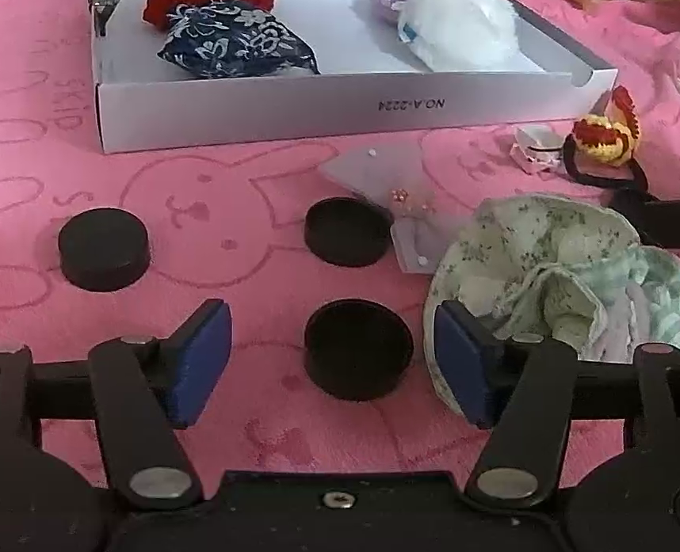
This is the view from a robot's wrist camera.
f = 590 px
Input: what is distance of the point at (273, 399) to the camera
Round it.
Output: It's about 0.18m away.
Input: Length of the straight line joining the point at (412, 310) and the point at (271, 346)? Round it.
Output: About 0.05m apart.
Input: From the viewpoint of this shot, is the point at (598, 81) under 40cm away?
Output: Yes.
